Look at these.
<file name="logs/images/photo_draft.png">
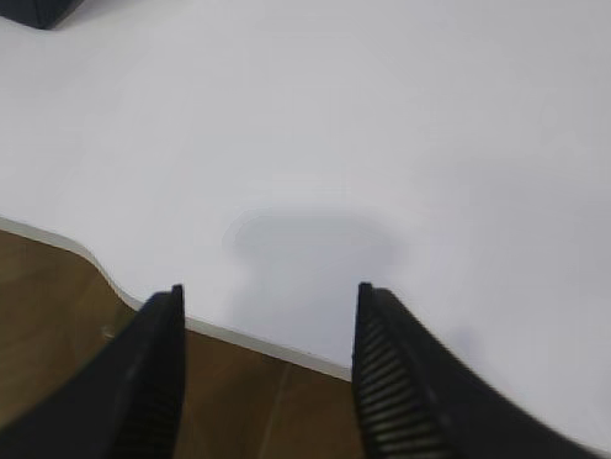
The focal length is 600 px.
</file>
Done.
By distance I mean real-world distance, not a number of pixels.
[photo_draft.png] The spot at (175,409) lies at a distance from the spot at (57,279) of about 48 inches.
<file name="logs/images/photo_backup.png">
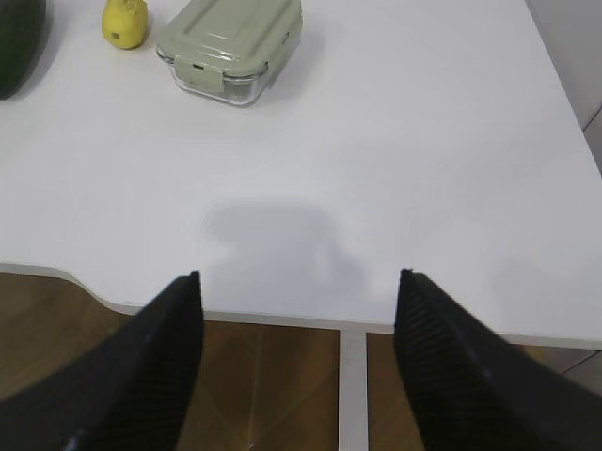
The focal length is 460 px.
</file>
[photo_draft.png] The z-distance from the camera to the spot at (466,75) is 18 inches.
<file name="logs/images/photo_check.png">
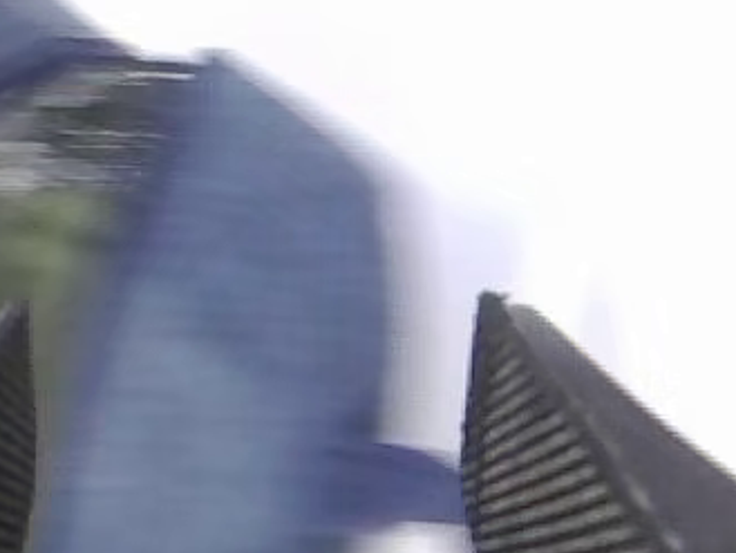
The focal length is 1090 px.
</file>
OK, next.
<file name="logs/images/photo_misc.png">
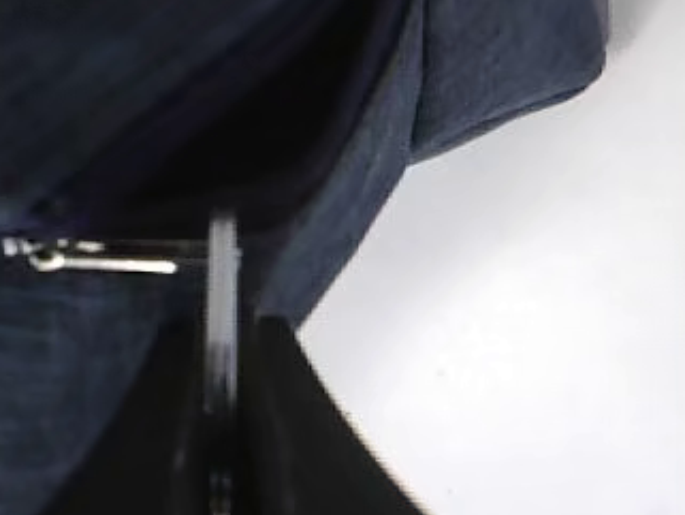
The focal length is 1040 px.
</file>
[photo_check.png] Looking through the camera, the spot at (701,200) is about 13 inches away.
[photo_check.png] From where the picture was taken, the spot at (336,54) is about 16 inches away.
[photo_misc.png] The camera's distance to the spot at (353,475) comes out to 3 inches.
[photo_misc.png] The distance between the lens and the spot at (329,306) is 14 inches.
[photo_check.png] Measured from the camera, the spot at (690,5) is 13 inches away.
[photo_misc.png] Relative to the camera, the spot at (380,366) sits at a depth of 14 inches.
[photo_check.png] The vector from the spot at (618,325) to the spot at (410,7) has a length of 5 inches.
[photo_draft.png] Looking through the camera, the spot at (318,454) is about 43 inches away.
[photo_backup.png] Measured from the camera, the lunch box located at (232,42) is 16 inches away.
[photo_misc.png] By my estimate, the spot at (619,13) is 9 inches from the camera.
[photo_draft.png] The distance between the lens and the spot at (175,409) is 4 inches.
